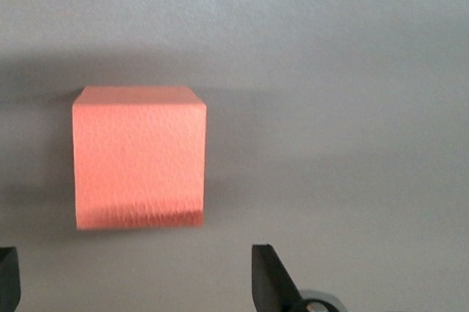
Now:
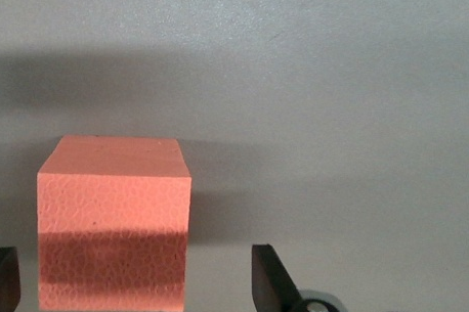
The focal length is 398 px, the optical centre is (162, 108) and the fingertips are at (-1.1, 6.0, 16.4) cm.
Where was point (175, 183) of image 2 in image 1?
[192, 110]
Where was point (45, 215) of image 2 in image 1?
[80, 143]
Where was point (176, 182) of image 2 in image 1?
[193, 109]
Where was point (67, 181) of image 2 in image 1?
[98, 112]
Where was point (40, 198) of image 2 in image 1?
[75, 129]
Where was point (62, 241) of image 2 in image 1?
[96, 166]
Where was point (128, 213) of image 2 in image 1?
[152, 138]
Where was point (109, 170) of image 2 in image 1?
[133, 101]
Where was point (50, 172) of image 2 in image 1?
[84, 103]
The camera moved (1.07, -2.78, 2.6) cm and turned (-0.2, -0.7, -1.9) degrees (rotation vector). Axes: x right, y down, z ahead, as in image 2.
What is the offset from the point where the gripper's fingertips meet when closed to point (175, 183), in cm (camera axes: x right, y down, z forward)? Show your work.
Match in image 1: (192, 110)
Lens distortion: small
With the camera's turn undone = (192, 110) rotated by (0.2, 0.7, 1.9) degrees = (197, 110)
Disparity in y = 110 - 183 = -73 px
Pixels from centre = 110 - 108 = 2 px
Depth = (focal length × move down - pixels from centre × move ahead) / disparity = (398 × (-2.78) - 2 × 2.6) / (-73) = (-1106.44 - 5.2) / (-73) = -1111.64 / (-73) = 15.2 cm
Right of the camera = (x - centre x) × depth / focal length = (175 - 162) × 15.2 / 398 = 0.5 cm
Down from the camera = (y - centre y) × depth / focal length = (183 - 108) × 15.2 / 398 = 2.9 cm
Offset = (right, down, depth) - fingertips = (0.5, 2.9, 15.2) - (-1.1, 6.0, 16.4) = (1.6, -3.1, -1.2) cm
Would closing now pinch that exact spot? no
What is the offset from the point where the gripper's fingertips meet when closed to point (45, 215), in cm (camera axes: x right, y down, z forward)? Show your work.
Match in image 1: (80, 143)
Lens distortion: small
With the camera's turn undone = (80, 143) rotated by (0.2, 0.7, 1.9) degrees = (84, 139)
Disparity in y = 139 - 215 = -76 px
Pixels from centre = 139 - 108 = 31 px
Depth = (focal length × move down - pixels from centre × move ahead) / disparity = (398 × (-2.78) - 31 × 2.6) / (-76) = (-1106.44 - 80.6) / (-76) = -1187.04 / (-76) = 15.6 cm
Right of the camera = (x - centre x) × depth / focal length = (45 - 162) × 15.6 / 398 = -4.6 cm
Down from the camera = (y - centre y) × depth / focal length = (215 - 108) × 15.6 / 398 = 4.2 cm
Offset = (right, down, depth) - fingertips = (-4.6, 4.2, 15.6) - (-1.1, 6.0, 16.4) = (-3.5, -1.8, -0.8) cm
Would closing now pinch that exact spot? no
